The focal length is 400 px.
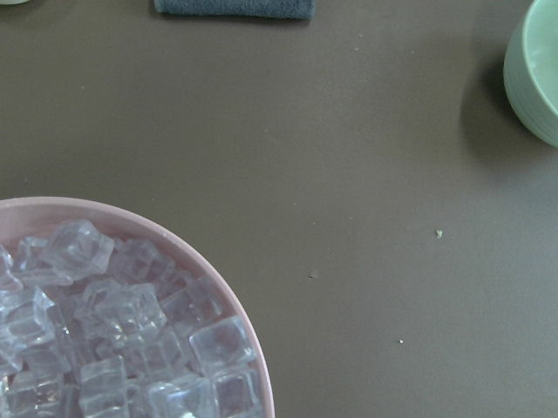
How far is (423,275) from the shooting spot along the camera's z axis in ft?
0.961

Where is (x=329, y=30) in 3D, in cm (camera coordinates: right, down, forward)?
(3.9, -14.2, 32.3)

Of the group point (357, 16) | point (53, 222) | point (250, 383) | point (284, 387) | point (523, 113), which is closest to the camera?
point (250, 383)

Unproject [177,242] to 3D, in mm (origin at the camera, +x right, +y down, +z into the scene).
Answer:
(-46, 16, 181)

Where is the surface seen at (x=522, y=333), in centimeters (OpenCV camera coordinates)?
(17.6, 9.1, 29.2)

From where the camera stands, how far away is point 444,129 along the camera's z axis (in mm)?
317

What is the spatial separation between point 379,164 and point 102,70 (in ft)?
0.714

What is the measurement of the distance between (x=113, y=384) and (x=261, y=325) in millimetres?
103

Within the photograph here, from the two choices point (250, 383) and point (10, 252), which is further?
point (10, 252)

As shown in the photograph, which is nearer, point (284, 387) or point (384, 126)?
point (284, 387)

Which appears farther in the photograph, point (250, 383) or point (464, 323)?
point (464, 323)

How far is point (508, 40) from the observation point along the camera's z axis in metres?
0.340

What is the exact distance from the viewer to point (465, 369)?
0.928ft

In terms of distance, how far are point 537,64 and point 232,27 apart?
24.5cm

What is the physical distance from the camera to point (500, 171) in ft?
1.034

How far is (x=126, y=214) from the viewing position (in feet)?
0.598

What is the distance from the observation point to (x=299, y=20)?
322 mm

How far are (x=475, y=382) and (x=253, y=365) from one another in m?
0.191

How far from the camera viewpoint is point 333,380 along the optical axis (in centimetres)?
27.2

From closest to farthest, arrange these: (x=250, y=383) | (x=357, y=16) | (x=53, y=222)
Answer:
(x=250, y=383) → (x=53, y=222) → (x=357, y=16)

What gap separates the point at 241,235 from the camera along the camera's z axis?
11.21 inches

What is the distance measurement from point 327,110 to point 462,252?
0.148 metres

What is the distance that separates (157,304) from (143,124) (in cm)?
14.9
